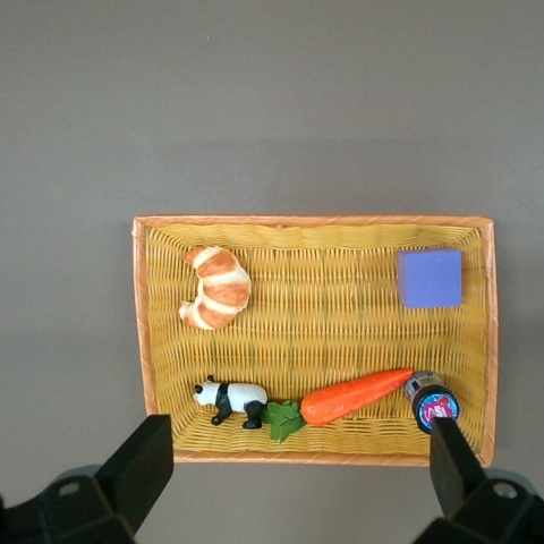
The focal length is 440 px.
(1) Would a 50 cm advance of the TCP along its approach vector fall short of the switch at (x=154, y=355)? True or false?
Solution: I can't answer that: there isn't a switch in the photo.
